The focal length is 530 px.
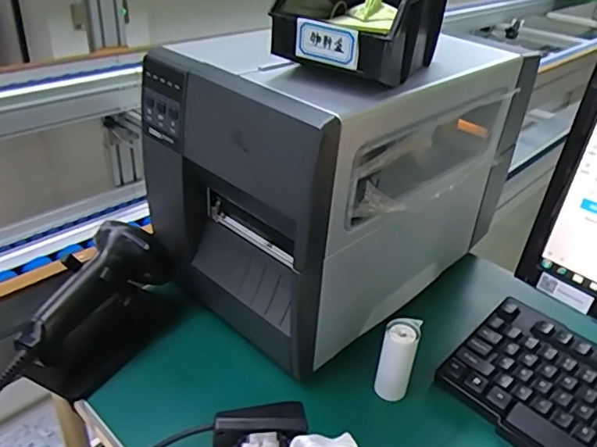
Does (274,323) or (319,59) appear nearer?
(319,59)

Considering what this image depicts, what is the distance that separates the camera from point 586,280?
0.523 m

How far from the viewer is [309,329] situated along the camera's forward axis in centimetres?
51.3

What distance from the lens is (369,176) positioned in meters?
0.439

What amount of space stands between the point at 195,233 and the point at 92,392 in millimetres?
205

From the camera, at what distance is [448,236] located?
2.269ft

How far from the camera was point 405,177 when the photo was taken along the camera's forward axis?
2.201 feet

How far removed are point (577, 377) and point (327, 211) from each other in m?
0.313

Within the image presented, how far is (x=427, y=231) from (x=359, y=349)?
156mm

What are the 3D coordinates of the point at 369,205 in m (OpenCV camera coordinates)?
(0.060, -0.015, 0.452)

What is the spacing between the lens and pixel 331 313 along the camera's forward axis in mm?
529

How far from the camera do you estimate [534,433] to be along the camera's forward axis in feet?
1.585

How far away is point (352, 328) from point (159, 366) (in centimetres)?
22.8

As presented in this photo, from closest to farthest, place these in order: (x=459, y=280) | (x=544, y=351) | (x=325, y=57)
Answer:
(x=325, y=57)
(x=544, y=351)
(x=459, y=280)

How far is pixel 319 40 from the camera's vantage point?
39.9 centimetres

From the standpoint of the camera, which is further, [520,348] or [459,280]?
[459,280]

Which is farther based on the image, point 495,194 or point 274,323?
point 495,194

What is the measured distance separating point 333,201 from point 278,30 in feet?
0.460

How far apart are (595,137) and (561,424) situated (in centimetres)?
26.3

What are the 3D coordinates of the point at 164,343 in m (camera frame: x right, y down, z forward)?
(-0.157, 0.141, 0.622)

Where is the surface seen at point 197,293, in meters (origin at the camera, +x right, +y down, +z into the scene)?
(-0.132, 0.091, 0.690)

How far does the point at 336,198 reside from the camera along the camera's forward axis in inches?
16.85

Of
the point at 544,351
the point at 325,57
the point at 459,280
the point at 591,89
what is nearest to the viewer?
the point at 325,57
